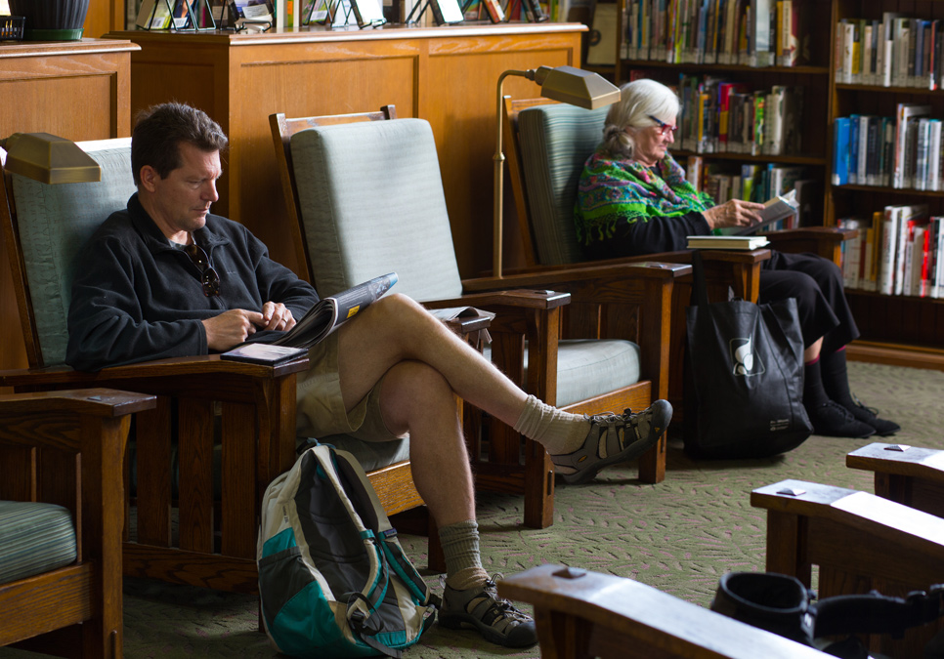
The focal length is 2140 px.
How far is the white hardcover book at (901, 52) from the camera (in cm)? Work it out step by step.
Edges: (902, 18), (900, 86)
Physical size ≈ 27.1 cm
Apparent size = √((902 - 900)² + (86 - 18)²) = 68 px
Distance = focal length · physical size / apparent size = 2140 · 27.1 / 68 = 852.9 cm
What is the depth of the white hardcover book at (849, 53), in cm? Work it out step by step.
Edges: (850, 23), (847, 83)
Physical size ≈ 24.5 cm
Apparent size = √((850 - 847)² + (83 - 23)²) = 60 px
Distance = focal length · physical size / apparent size = 2140 · 24.5 / 60 = 873.8 cm
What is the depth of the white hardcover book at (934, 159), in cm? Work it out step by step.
Edges: (936, 119), (933, 190)
Physical size ≈ 28.2 cm
Apparent size = √((936 - 933)² + (190 - 119)²) = 71 px
Distance = focal length · physical size / apparent size = 2140 · 28.2 / 71 = 850.0 cm
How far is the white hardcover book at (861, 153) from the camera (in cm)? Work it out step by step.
Edges: (861, 115), (858, 184)
Physical size ≈ 28.0 cm
Apparent size = √((861 - 858)² + (184 - 115)²) = 69 px
Distance = focal length · physical size / apparent size = 2140 · 28.0 / 69 = 868.4 cm
